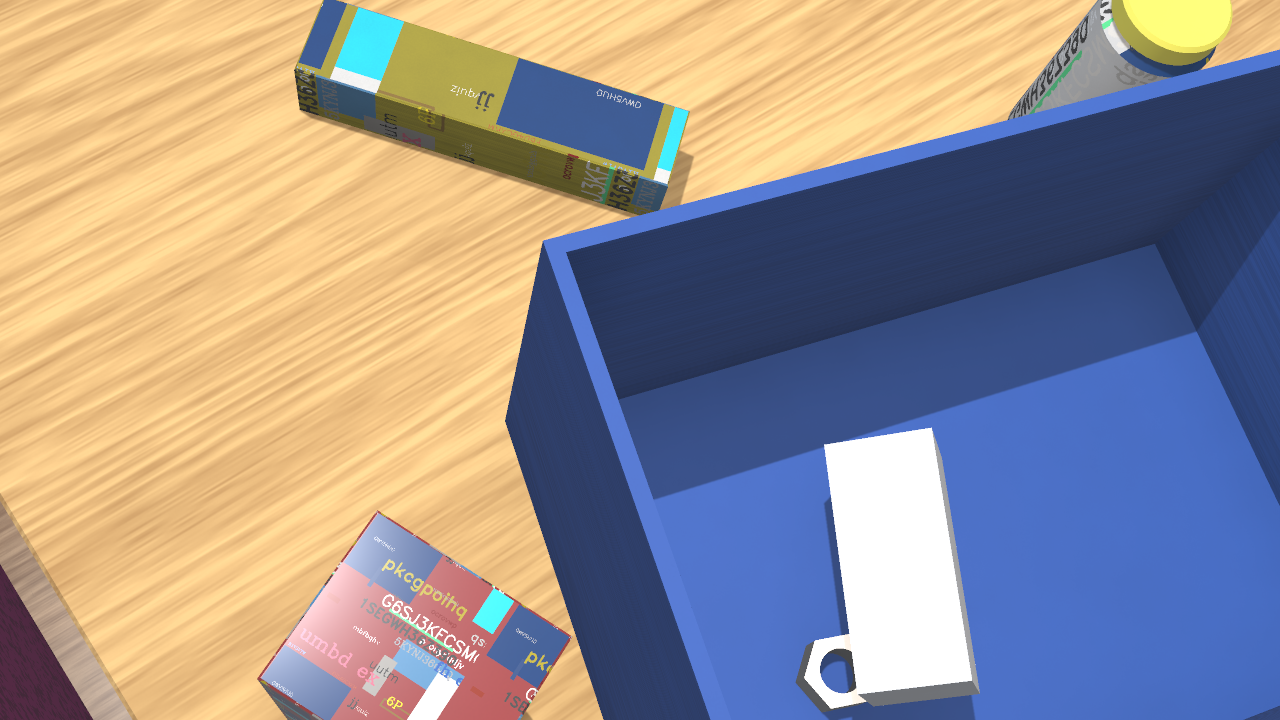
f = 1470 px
Compared with the point at (x=562, y=376), the block at (x=900, y=569) is farther from the lens by 3.7in.
The box at (x=488, y=108) is at a depth of 29.0in.
Out of the point at (x=1262, y=32) and the point at (x=1004, y=515), closest to the camera is the point at (x=1004, y=515).
A straight line from the box at (x=488, y=108) to the nut at (x=815, y=681) would be 12.7in long.
The camera is separated from the nut at (x=815, y=681) by 27.1in.
In camera coordinates, the point at (x=646, y=145) has a depth of 29.2in.
The z-distance from the camera to the point at (x=883, y=344) is 30.3in.
In the real scene, the point at (x=883, y=344) and the block at (x=900, y=569) are separated by 6.1in, point to point.
